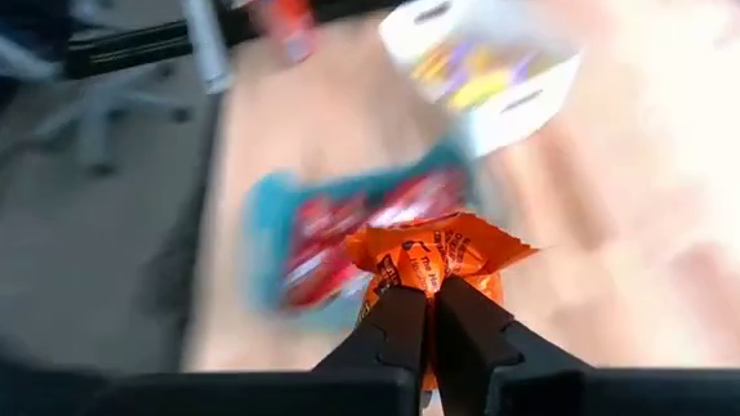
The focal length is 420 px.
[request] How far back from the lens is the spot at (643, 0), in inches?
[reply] Somewhere near 21.7 inches.
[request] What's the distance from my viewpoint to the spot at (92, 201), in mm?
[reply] Approximately 1719 millimeters.
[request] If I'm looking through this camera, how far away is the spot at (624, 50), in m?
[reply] Around 0.505 meters.
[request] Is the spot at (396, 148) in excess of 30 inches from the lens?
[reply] No
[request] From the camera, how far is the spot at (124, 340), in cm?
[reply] 132.6 centimeters from the camera.
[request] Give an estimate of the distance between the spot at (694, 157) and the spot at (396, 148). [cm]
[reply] About 31.0 centimeters, straight-line.
